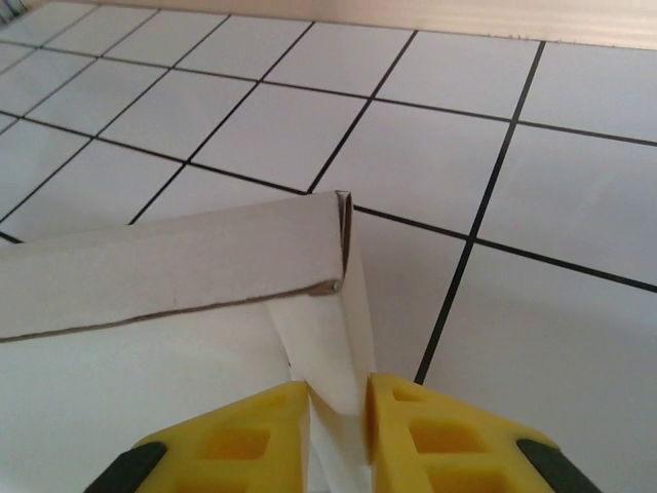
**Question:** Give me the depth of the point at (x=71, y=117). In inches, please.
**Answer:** It's about 13.7 in away.

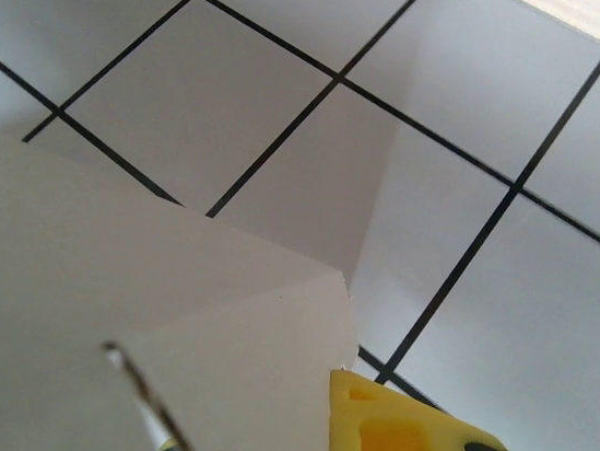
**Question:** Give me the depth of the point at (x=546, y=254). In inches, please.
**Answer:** It's about 7.0 in away.

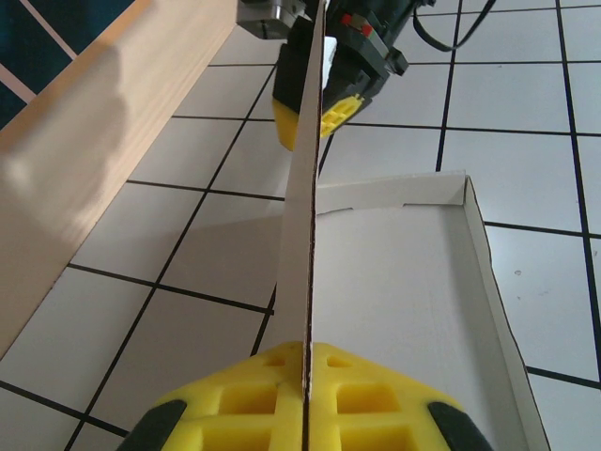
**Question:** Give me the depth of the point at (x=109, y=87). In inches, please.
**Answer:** It's about 13.7 in away.

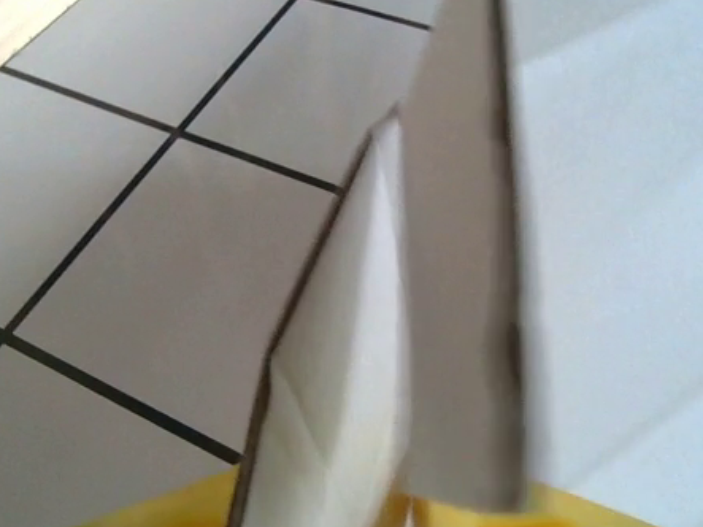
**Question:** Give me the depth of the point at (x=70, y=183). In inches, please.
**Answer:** It's about 9.5 in away.

